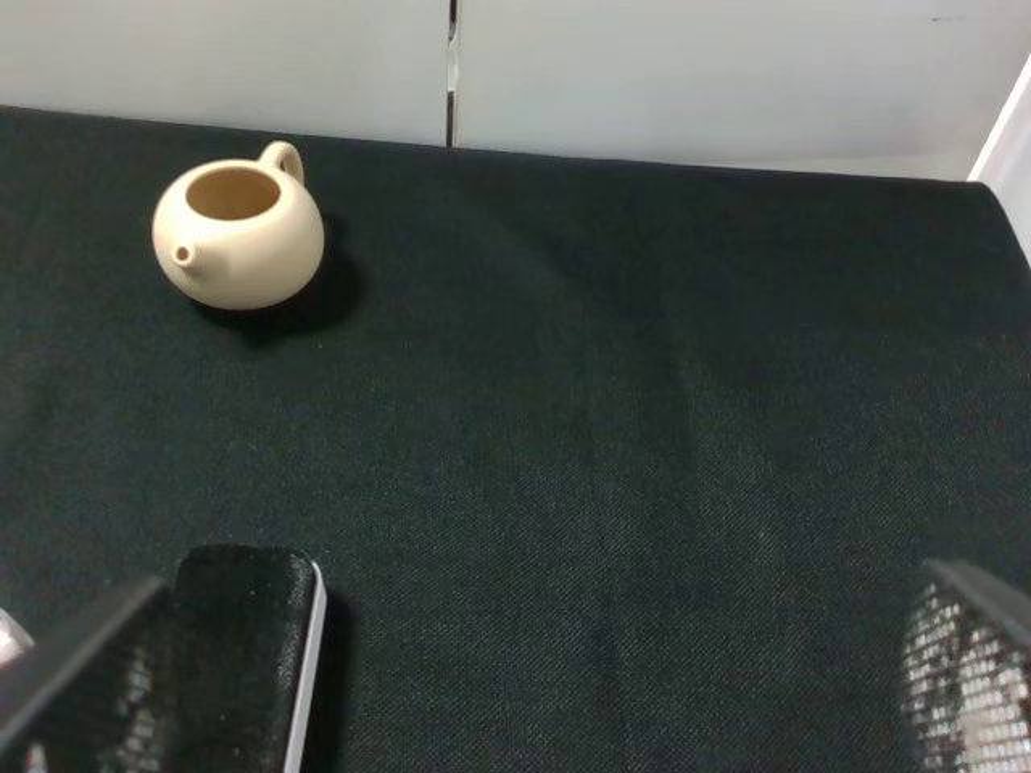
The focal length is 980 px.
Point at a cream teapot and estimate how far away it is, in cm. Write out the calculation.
Pixel: (239, 235)
Edges: (157, 261), (317, 210)
Span in pixels = √((317 - 157)² + (261 - 210)²) = 168 px
Actual span ≈ 8.4 cm
Distance from the camera = focal length × actual span / span in pixels = 980 × 8.4 / 168 = 49.0 cm
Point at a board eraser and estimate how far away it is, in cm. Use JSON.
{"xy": [232, 651], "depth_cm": 36.5}
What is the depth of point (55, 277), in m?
0.531
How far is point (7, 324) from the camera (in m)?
0.506
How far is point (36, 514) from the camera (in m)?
0.434
